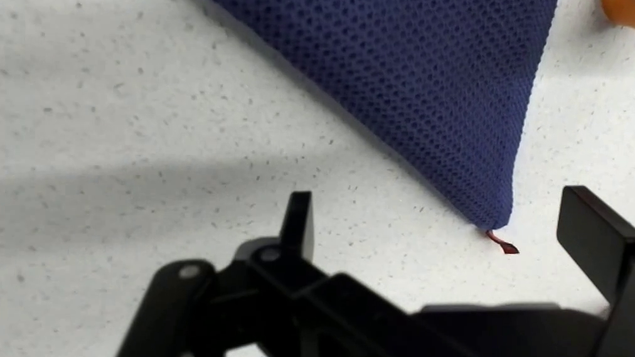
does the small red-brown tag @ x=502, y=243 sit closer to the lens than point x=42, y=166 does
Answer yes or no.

No.

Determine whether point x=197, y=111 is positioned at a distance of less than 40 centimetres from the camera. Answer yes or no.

Yes.

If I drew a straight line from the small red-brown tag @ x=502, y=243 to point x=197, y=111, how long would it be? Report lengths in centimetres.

About 24.4 centimetres.

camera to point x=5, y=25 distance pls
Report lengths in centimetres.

About 17.8 centimetres.

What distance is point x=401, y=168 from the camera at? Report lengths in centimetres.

About 28.0 centimetres.

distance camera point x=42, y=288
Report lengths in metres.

About 0.247 metres.

